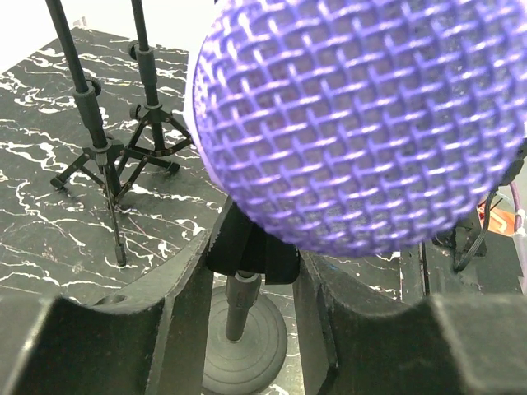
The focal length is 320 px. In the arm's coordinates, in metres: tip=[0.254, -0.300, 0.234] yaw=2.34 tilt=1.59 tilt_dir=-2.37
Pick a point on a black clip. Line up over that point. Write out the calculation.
Black clip: at (247, 251)
Where the gripper would land: (232, 363)
Gap right in the image ≈ -0.004 m
Gap up in the image ≈ -0.020 m, ignoring height (the point only appears above the landing spot because of the viewpoint)
Image right, in the arm's axes = (cos(yaw), sin(yaw)) = (cos(2.34), sin(2.34)) = (-0.696, 0.718)
Image up, in the arm's axes = (-sin(yaw), cos(yaw)) = (-0.718, -0.696)
Move = gap right * image right + gap up * image up = -0.004 * (-0.696, 0.718) + (-0.020) * (-0.718, -0.696) = (0.017, 0.011) m
Goal = tip + move = (0.254, -0.300) + (0.017, 0.011) = (0.271, -0.289) m
Length of the move = sqrt(0.017^2 + 0.011^2) = 0.02025 m
Lined up already (within 0.02 m)? 0.02025 >= 0.02, so no
